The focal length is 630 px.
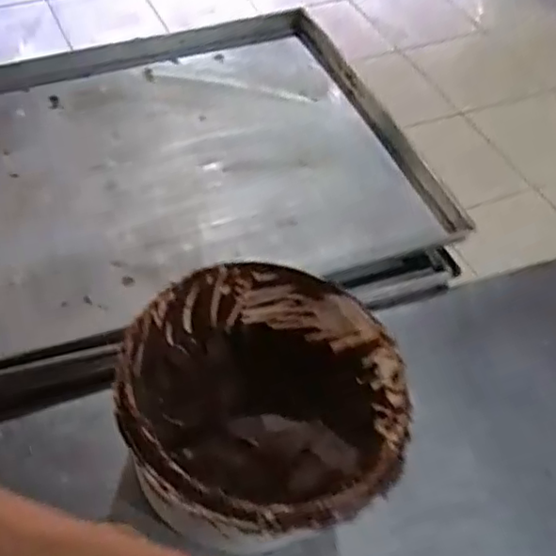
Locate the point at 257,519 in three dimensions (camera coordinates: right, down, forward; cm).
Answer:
(-1.6, 16.7, 43.1)

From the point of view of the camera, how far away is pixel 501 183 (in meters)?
2.356

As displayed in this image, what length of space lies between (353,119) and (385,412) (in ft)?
1.562

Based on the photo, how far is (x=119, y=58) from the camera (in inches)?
35.18

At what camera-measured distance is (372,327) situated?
55.4cm

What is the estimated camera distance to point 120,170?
0.793 m

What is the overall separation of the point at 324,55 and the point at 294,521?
2.406ft

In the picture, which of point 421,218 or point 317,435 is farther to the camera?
point 421,218

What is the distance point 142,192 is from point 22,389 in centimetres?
29.1

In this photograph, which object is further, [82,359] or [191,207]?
[191,207]

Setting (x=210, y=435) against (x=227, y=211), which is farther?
(x=227, y=211)

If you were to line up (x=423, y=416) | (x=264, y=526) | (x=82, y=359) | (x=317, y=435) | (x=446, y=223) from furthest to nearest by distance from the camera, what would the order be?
(x=446, y=223) → (x=423, y=416) → (x=82, y=359) → (x=317, y=435) → (x=264, y=526)

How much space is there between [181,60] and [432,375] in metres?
0.565

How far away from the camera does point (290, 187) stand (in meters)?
0.836

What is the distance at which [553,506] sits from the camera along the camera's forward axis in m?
0.668

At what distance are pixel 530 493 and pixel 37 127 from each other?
27.90 inches

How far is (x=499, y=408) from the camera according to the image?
2.398 feet

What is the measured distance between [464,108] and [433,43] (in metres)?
0.405

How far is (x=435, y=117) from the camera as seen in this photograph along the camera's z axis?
8.151 ft

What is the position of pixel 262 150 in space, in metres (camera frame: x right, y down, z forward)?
(-0.028, -0.166, 0.860)

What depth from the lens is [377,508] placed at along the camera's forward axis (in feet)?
1.995

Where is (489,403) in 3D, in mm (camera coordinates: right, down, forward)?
(218, 137, 734)

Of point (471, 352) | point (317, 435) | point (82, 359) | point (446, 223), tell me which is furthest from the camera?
point (446, 223)
